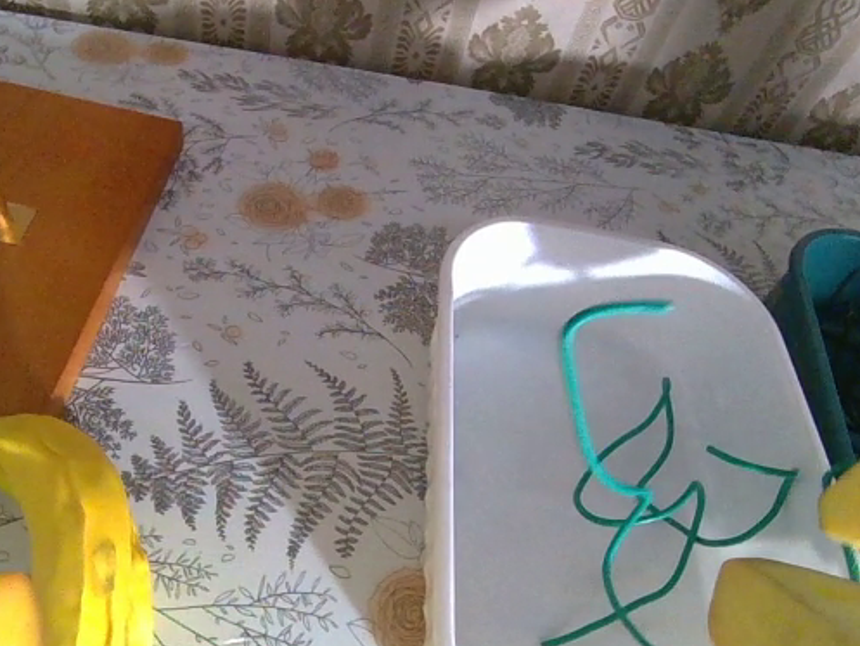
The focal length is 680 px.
left or right to line up w/ the teal bin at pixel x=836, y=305? Right
Which way is the white tray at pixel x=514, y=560 from the gripper, left or right? Right
How far forward along the gripper's axis does the white tray sit relative to the gripper's fingertips? I need it in meters. Approximately 0.15 m
Advance the TCP 0.16 m along its approach direction: would it remain short of the teal bin? (yes/no) Yes
